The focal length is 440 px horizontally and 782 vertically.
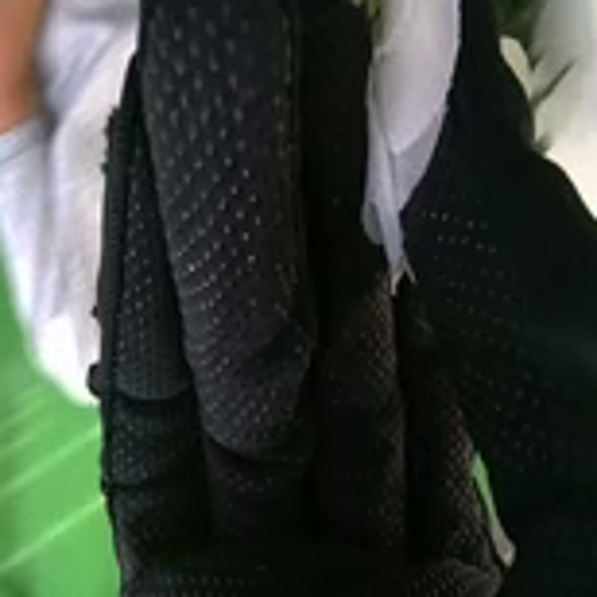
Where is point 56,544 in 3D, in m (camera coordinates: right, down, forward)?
(-0.695, 0.398, 1.253)

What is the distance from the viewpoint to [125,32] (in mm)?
617

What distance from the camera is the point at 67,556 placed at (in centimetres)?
126.6

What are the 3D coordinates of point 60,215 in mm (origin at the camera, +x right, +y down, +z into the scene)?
(-344, -68, 637)

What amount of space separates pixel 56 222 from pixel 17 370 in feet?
2.118

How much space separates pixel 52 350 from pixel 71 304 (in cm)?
4.7

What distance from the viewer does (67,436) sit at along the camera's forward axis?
3.896 feet

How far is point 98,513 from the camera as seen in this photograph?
49.34 inches

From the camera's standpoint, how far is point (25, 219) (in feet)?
2.007

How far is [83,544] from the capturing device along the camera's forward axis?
1.267 meters

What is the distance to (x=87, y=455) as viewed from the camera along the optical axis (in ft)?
3.967

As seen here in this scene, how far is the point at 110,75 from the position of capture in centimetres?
62.8

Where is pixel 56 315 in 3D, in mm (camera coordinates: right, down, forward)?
(-351, 14, 638)

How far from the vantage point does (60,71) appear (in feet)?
2.079
